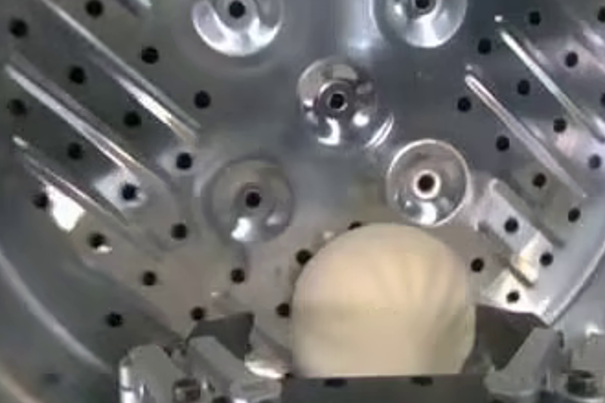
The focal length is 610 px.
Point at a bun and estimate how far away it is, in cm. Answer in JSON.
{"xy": [383, 304], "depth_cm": 23.7}
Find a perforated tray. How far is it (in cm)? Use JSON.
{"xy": [129, 83], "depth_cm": 22.3}
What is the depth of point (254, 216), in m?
0.242
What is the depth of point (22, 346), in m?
0.222
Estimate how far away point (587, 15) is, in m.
0.254
